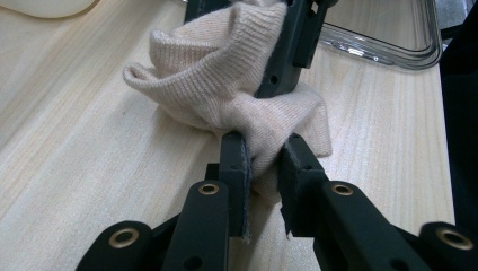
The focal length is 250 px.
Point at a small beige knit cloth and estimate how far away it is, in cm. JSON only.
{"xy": [201, 81], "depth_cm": 8.1}
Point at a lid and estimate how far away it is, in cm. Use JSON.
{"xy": [383, 31], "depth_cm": 17.5}
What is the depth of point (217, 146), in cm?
11.9
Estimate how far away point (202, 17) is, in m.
0.09
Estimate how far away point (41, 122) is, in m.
0.11
